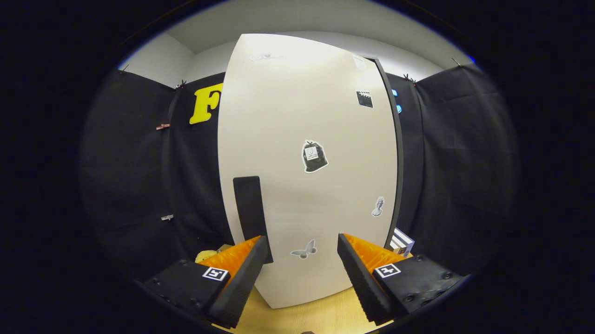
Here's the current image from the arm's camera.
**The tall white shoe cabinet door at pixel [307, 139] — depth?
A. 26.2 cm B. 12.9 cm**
A

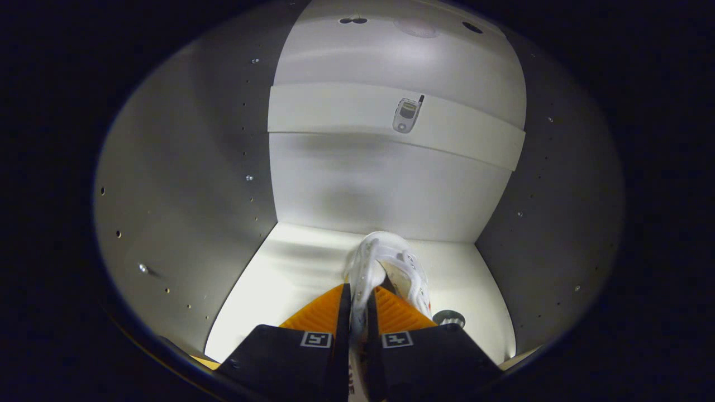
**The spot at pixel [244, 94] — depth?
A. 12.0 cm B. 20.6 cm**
A

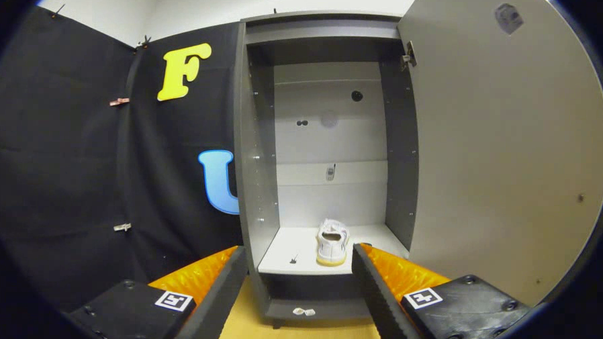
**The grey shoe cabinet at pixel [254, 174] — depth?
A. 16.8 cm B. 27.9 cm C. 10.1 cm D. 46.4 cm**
D

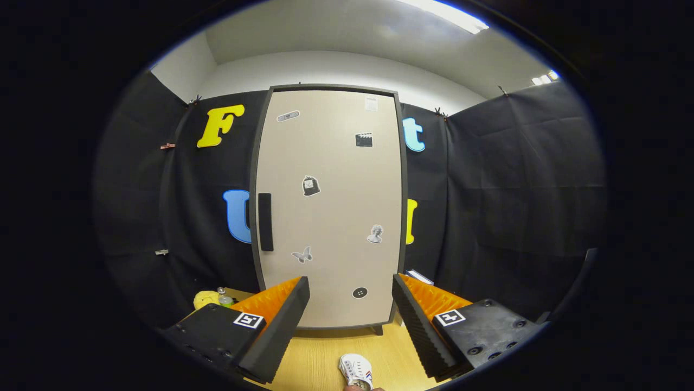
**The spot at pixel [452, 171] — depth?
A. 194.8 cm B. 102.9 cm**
B

